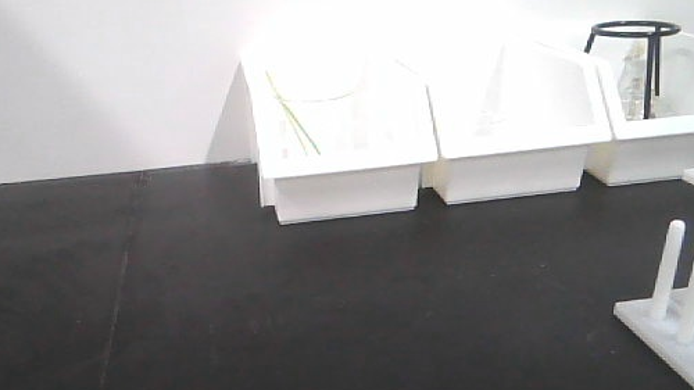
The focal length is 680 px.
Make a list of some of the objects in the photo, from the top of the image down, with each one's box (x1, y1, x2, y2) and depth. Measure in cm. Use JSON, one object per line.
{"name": "black ring stand", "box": [584, 21, 682, 119], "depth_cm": 64.6}
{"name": "clear plastic bottle", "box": [618, 40, 647, 121], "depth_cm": 68.6}
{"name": "white plastic bin", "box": [423, 42, 609, 204], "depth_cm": 76.3}
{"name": "white plastic bin", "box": [242, 53, 437, 223], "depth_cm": 70.3}

